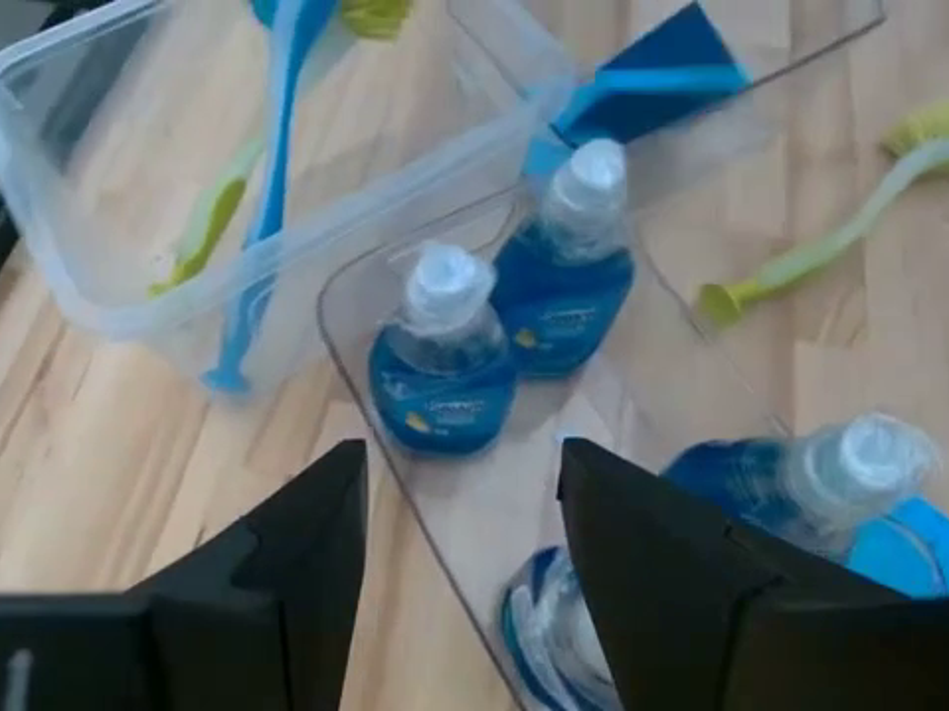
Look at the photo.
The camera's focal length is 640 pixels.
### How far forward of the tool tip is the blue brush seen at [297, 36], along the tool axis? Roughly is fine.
27 cm

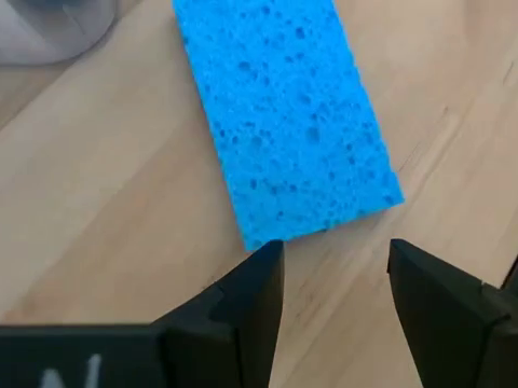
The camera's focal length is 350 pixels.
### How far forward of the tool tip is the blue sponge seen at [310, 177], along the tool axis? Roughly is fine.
3 cm

